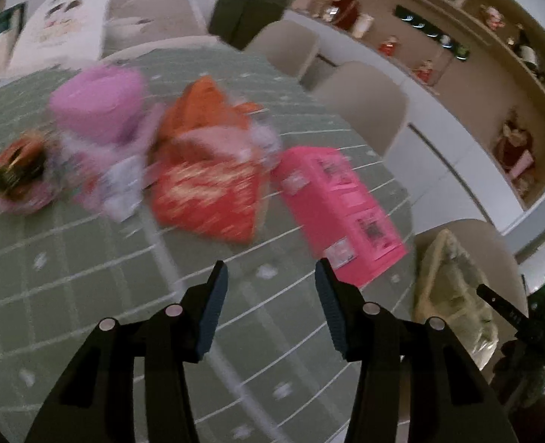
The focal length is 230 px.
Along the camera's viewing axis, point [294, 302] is 7.8 inches out.
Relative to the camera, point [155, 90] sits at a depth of 11.5 inches.
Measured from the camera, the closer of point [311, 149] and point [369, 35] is point [311, 149].
